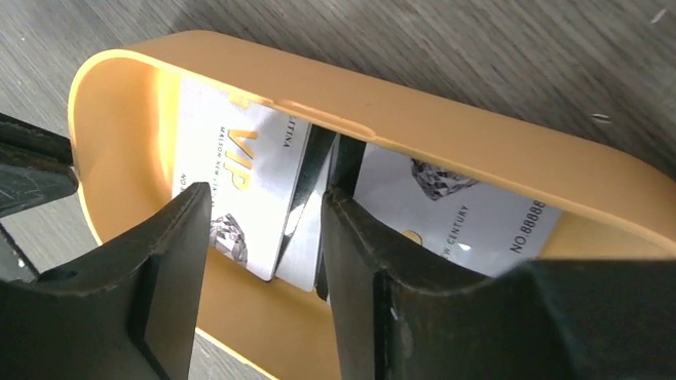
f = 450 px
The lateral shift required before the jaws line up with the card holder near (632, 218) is 6.7cm to the right.
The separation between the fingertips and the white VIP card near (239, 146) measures 1.9cm.
